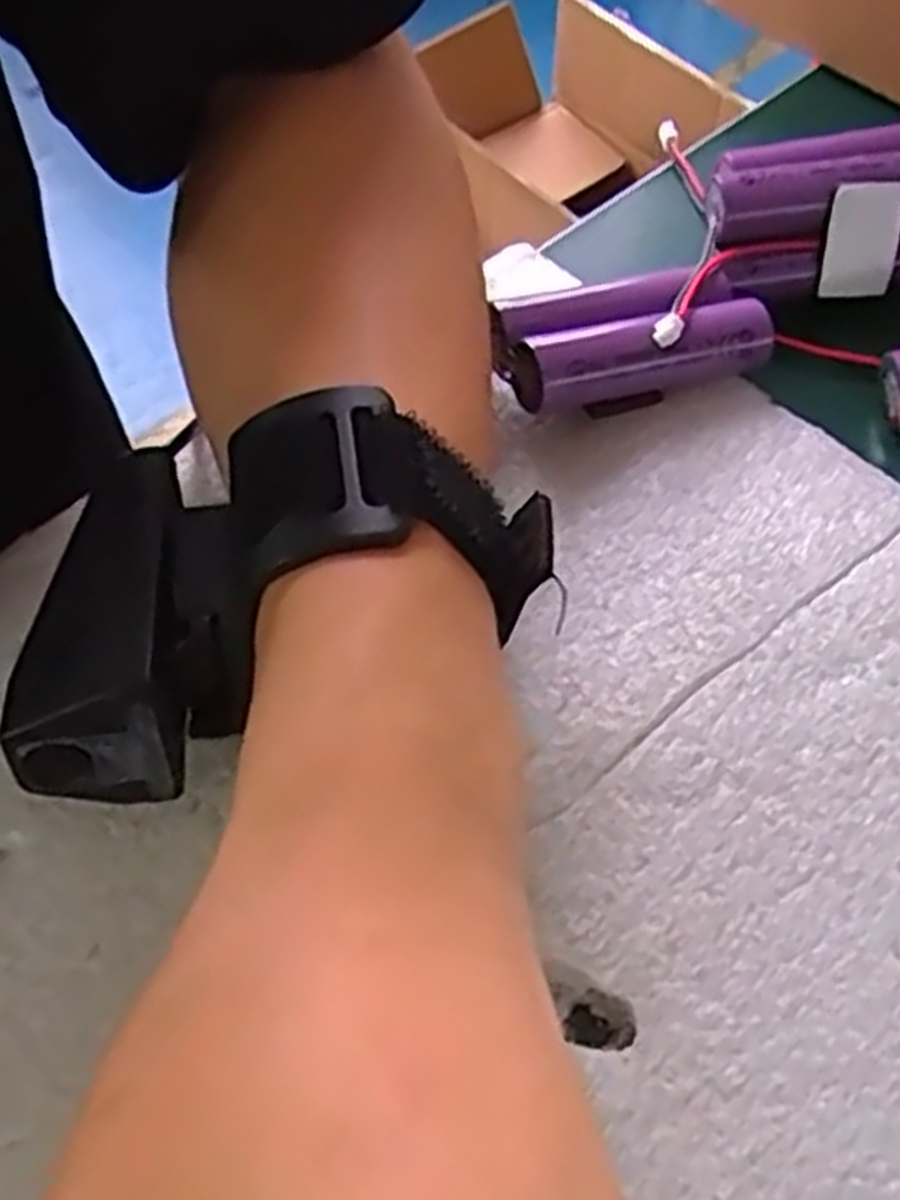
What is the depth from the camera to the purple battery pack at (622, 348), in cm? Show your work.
Edge pixels: (494, 363), (769, 311)
Actual size across the line of sight ~ 6.9 cm
Apparent size = sqrt((769 - 494)**2 + (363 - 311)**2) = 280 px
Focal length ~ 1120 px
Depth = focal length * actual size / apparent size = 1120 * 6.9 / 280 = 27.6 cm
